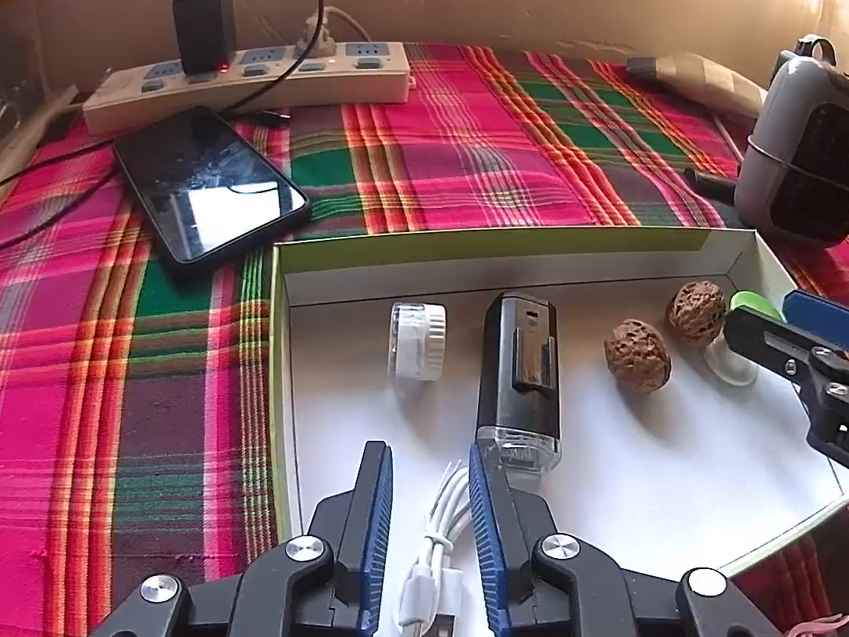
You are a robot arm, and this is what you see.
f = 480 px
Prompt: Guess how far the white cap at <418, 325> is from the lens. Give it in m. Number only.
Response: 0.163

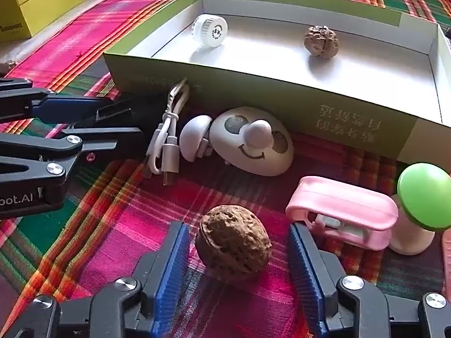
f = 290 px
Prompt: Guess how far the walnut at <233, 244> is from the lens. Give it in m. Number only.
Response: 0.103

